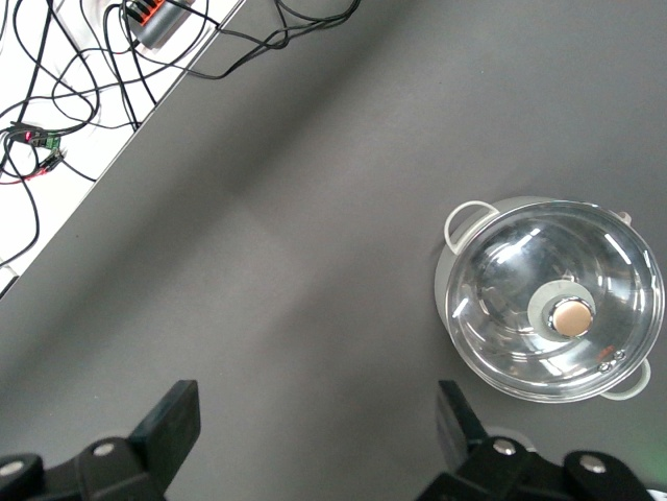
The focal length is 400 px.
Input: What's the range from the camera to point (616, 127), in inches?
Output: 21.7 in
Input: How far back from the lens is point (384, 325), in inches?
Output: 24.8 in
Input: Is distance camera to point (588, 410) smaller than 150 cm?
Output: yes
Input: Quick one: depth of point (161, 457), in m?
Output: 0.121 m
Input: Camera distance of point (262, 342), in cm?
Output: 66.1 cm
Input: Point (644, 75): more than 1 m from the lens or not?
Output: no
